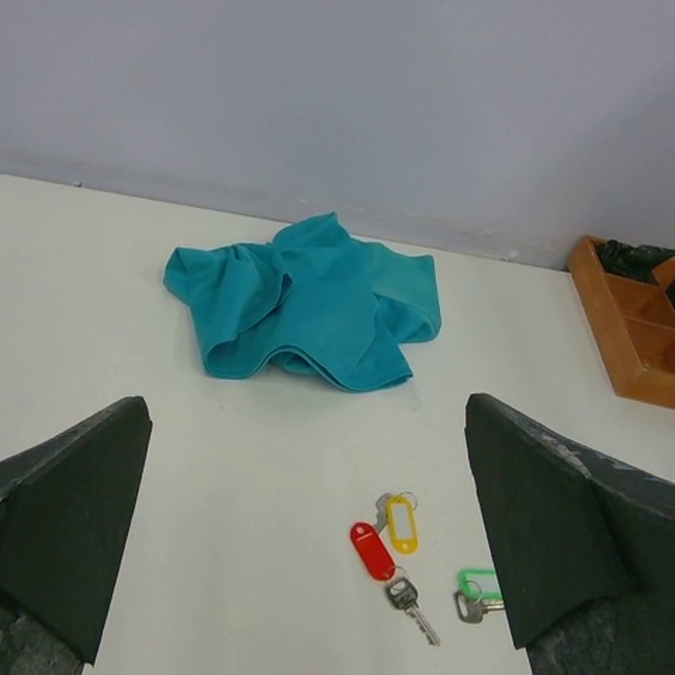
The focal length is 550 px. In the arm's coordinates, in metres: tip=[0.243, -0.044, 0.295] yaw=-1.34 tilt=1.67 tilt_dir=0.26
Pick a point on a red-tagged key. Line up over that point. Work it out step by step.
Red-tagged key: at (366, 540)
Where the gripper would land: below the picture
Error right in the picture ≈ 0.111 m
Error up in the picture ≈ 0.100 m
Picture right, in the arm's axes = (cos(yaw), sin(yaw)) = (cos(-1.34), sin(-1.34)) = (0.229, -0.973)
Picture up, in the arm's axes = (-sin(yaw), cos(yaw)) = (0.973, 0.229)
Move = error right × picture right + error up × picture up = 0.111 × (0.229, -0.973) + 0.100 × (0.973, 0.229) = (0.123, -0.085) m
Target = tip + move = (0.243, -0.044) + (0.123, -0.085) = (0.366, -0.129) m
Distance to move = √(0.123² + (-0.085)²) = 0.150 m
Lined up to begin with (within 0.02 m)? 0.150 ≥ 0.02, so no
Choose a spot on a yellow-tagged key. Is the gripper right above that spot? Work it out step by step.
Yellow-tagged key: at (400, 512)
Where the gripper would land: below the picture
Error right in the picture ≈ 0.142 m
Error up in the picture ≈ 0.128 m
Picture right, in the arm's axes = (cos(yaw), sin(yaw)) = (cos(-1.34), sin(-1.34)) = (0.229, -0.973)
Picture up, in the arm's axes = (-sin(yaw), cos(yaw)) = (0.973, 0.229)
Move = error right × picture right + error up × picture up = 0.142 × (0.229, -0.973) + 0.128 × (0.973, 0.229) = (0.157, -0.109) m
Target = tip + move = (0.243, -0.044) + (0.157, -0.109) = (0.400, -0.153) m
Distance to move = √(0.157² + (-0.109)²) = 0.191 m
Lined up (within 0.02 m)? 0.191 ≥ 0.02, so no
